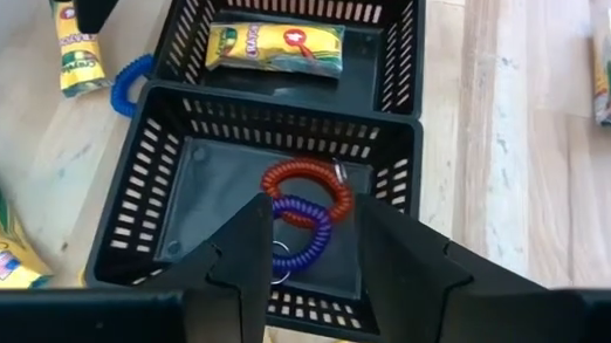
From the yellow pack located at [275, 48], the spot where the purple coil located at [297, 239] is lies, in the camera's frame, 1.4 cm right, 12.2 cm down and 2.4 cm back.
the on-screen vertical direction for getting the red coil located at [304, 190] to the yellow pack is up
